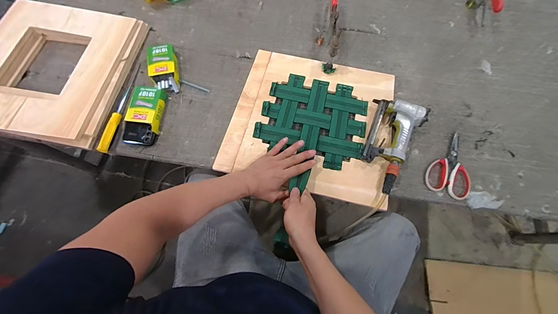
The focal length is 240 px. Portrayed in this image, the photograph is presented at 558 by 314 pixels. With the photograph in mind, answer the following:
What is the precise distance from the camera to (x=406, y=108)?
24.77 inches

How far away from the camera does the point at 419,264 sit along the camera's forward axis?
40.24 inches

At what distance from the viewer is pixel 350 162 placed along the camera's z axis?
0.62 meters

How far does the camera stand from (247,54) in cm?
74.7

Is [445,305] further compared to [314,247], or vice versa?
[445,305]

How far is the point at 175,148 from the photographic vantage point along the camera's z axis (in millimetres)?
653

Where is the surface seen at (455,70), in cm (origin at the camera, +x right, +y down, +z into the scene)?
(53.6, -26.3, 73.3)

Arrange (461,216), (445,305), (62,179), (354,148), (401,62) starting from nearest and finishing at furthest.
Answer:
(354,148), (401,62), (445,305), (461,216), (62,179)

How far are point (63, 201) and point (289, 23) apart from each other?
1.31 m

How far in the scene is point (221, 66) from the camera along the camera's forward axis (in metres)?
0.74

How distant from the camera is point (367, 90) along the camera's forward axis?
0.69 m

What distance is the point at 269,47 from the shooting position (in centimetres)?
76.1

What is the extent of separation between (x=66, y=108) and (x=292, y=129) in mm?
603

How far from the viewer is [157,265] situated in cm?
100.4

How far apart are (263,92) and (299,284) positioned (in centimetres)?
50.2

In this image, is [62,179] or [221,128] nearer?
[221,128]

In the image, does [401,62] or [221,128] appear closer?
[221,128]

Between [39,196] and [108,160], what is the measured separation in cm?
37.5

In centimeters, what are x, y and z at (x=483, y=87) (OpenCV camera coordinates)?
(59.8, -20.2, 70.5)

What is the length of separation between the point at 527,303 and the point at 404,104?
3.142 feet

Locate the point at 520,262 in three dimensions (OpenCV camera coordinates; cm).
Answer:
(99.3, 43.3, 99.1)

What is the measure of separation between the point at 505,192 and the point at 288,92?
0.61 m

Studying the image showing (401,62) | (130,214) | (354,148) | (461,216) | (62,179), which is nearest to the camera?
(130,214)
